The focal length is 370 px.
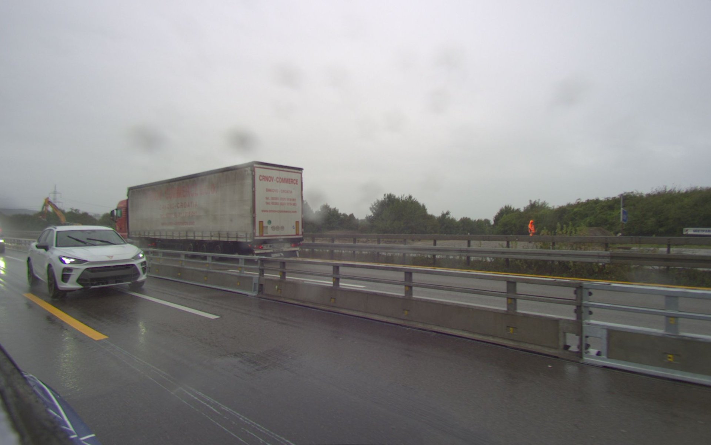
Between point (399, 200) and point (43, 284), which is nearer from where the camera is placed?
point (43, 284)

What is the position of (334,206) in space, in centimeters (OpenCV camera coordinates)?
(-63, -57, 1514)

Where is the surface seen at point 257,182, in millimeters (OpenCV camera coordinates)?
(-3501, -1425, 13910)

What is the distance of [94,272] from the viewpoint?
9.23m

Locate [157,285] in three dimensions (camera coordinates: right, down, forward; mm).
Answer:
(-5830, 1875, 11163)

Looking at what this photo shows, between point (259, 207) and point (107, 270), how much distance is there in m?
5.67

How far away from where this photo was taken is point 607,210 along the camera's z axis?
1734 inches

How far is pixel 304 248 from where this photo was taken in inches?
569

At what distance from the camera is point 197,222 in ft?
56.9

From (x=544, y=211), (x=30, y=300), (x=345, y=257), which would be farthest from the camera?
(x=544, y=211)

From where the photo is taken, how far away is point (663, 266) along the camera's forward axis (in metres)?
9.51

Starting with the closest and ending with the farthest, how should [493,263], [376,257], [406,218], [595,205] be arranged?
[493,263] < [376,257] < [595,205] < [406,218]

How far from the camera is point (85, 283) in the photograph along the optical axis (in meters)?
9.07

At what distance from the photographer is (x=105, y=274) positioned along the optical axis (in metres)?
9.31

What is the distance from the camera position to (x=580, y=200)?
50.6 meters

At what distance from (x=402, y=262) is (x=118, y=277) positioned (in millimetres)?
9899

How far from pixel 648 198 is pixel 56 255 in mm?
48415

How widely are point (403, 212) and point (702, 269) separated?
56862 mm

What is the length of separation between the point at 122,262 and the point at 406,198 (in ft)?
195

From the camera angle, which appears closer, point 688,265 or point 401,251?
point 688,265

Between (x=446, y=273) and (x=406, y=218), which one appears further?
(x=406, y=218)

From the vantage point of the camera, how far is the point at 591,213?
46.0 m

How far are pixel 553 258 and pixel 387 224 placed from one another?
2105 inches
